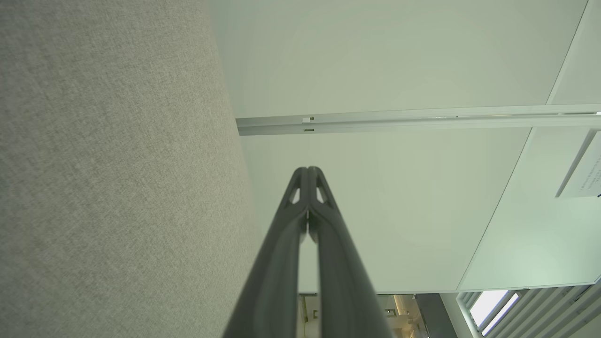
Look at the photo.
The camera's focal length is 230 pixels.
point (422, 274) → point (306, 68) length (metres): 1.064
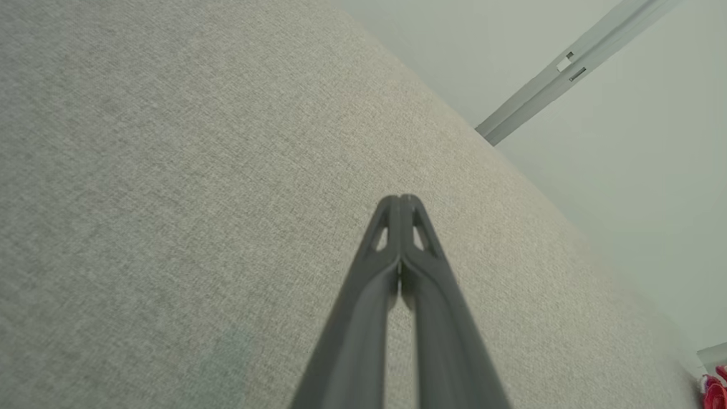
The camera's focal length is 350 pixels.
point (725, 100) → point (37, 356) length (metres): 0.941
